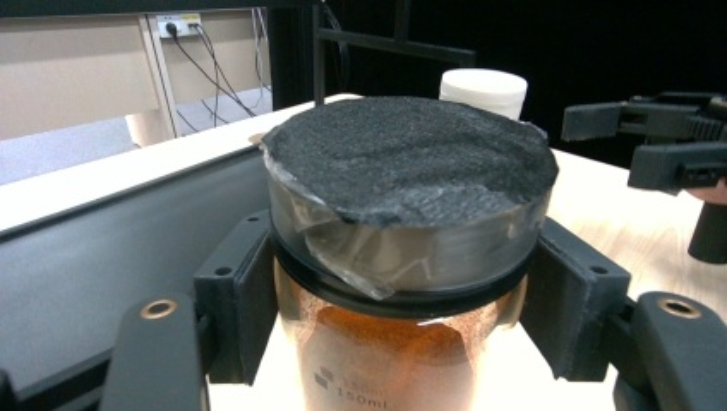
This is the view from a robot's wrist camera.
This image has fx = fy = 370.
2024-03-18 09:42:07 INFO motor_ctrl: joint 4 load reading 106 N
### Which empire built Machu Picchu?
The Inca Empire

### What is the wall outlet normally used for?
It is used to supply electricity to plugged-in devices.

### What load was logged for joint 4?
The logged load for joint 4 was 106 N.

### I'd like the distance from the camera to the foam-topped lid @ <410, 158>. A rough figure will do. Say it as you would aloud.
Three inches.

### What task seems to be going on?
The gripper seems to be grasping or holding a clear container with a dark top.

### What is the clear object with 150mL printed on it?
It is a clear container, like a beaker or jar, with a dark covering on top.

